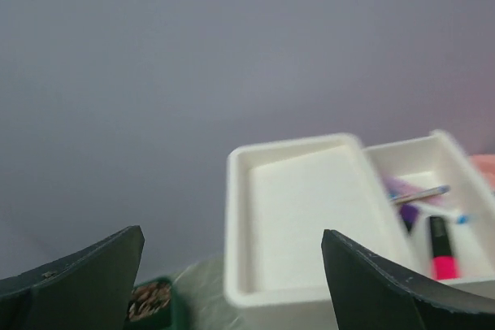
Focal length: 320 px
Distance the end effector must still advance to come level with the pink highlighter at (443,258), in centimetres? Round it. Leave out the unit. 11
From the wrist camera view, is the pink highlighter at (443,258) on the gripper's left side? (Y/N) N
